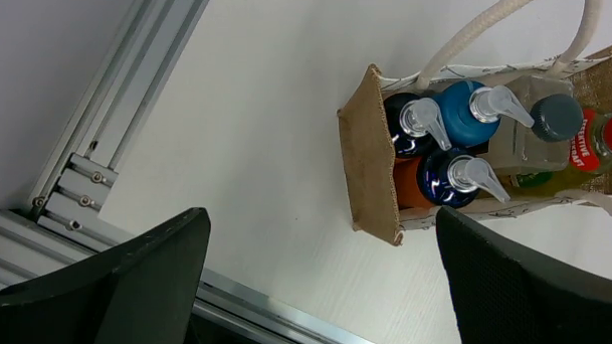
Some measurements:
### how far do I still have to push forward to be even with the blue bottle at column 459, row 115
Along the gripper's pointing direction, the blue bottle at column 459, row 115 lies ahead of the fingertips by 16 cm.

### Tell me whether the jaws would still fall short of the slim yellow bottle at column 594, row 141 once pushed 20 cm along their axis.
No

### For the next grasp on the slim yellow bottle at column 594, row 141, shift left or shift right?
Relative to the gripper, the slim yellow bottle at column 594, row 141 is on the right.

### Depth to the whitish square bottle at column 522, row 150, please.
From the viewpoint of this photo, the whitish square bottle at column 522, row 150 is 31 cm away.

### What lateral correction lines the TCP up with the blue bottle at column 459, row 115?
Relative to the jaws, the side-to-side position of the blue bottle at column 459, row 115 is 12 cm right.

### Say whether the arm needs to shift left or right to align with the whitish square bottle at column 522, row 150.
Aligning the TCP with the whitish square bottle at column 522, row 150 requires a shift to the right.

